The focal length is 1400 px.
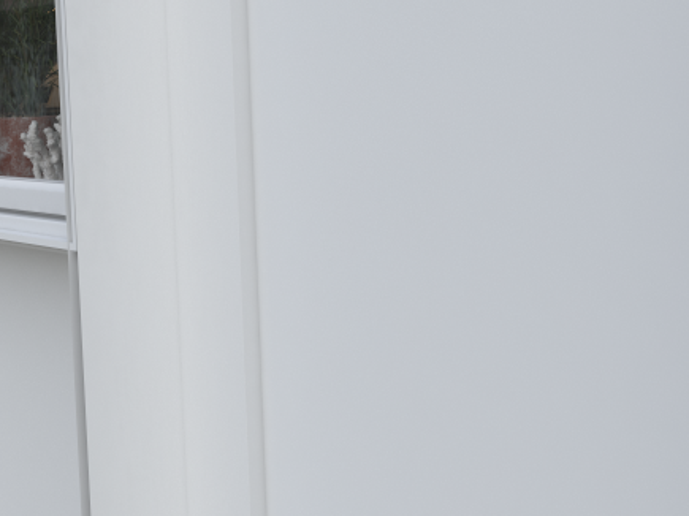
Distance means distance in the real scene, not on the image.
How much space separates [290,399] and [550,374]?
19.0 inches

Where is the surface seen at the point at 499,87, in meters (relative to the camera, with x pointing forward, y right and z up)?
(1.46, 0.16, 0.18)

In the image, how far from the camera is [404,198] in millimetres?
1607

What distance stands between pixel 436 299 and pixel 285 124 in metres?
0.34

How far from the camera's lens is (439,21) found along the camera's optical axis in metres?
1.53

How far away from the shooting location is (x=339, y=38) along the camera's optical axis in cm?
167

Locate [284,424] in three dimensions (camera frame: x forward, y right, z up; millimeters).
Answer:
(1851, -77, -217)

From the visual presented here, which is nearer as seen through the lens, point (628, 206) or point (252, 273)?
point (628, 206)

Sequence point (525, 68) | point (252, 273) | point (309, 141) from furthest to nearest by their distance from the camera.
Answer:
1. point (252, 273)
2. point (309, 141)
3. point (525, 68)

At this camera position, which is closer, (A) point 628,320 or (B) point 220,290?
(A) point 628,320

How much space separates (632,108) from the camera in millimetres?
1319

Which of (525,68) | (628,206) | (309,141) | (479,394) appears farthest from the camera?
(309,141)

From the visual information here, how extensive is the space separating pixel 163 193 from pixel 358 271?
0.39m

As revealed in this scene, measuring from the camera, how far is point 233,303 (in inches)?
73.6

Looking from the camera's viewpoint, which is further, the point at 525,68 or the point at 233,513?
the point at 233,513

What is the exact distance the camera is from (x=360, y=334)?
1.70m

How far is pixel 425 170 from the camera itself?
1573 millimetres

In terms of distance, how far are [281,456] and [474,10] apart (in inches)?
27.0

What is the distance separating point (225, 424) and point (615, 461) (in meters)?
0.68

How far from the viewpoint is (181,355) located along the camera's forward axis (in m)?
1.99

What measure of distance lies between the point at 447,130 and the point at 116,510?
2.51ft

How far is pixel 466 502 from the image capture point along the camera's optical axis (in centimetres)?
157

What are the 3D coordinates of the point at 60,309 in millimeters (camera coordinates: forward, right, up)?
(2341, -460, -83)
